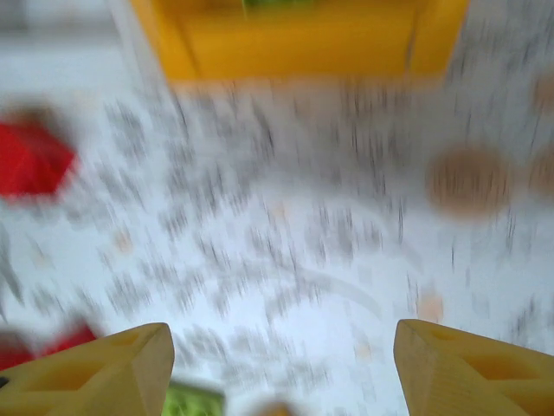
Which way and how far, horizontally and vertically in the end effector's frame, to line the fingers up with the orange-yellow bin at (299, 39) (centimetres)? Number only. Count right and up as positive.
0.7, 7.6
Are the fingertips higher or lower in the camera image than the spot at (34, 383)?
higher
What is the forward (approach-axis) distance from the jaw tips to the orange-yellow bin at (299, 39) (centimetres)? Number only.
8.2
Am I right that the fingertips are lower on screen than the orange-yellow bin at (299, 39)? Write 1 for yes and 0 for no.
1
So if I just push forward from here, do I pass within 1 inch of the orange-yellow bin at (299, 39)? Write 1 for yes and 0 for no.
0
